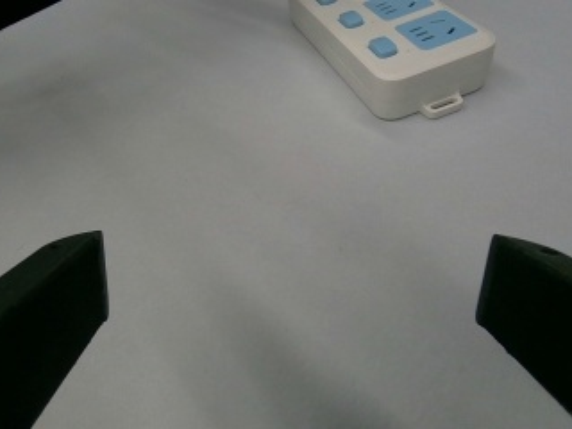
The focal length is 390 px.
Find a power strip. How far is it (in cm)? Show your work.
Location: (408, 52)
Opposite edges: (328, 59), (490, 59)
Size in the image = 490 - 328 = 162 px
Real size ~ 9.8 cm
Distance from the camera = focal length * real size / size in the image = 390 * 9.8 / 162 = 23.6 cm
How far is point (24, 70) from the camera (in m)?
0.389
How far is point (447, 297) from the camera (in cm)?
15.9
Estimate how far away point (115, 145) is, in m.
0.276
